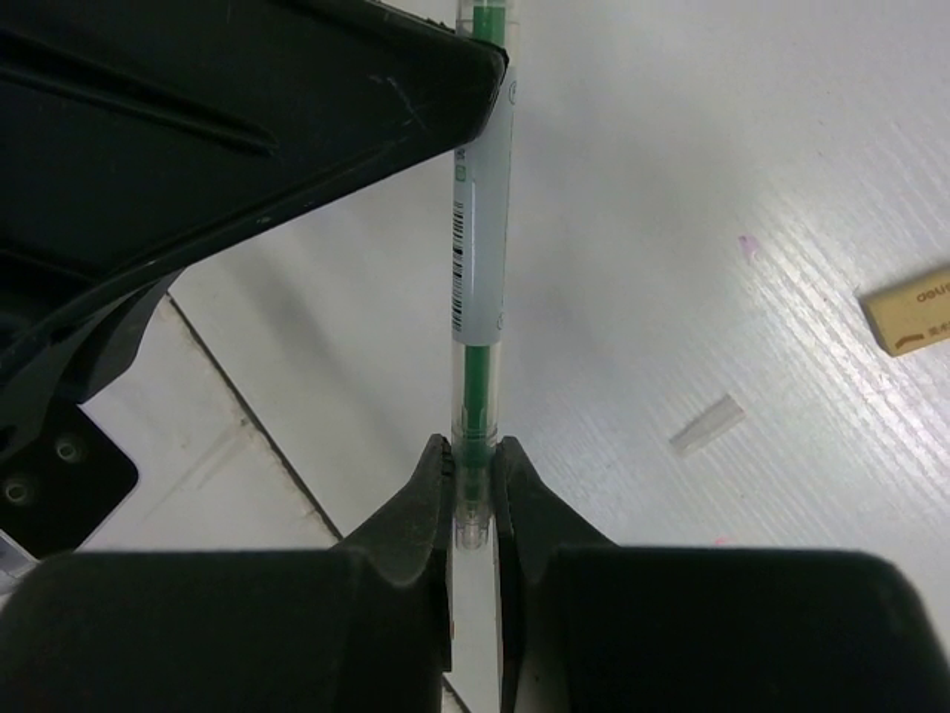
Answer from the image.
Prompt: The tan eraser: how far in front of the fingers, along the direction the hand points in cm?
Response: 6.5 cm.

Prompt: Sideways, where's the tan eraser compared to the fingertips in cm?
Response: Right 15.4 cm.

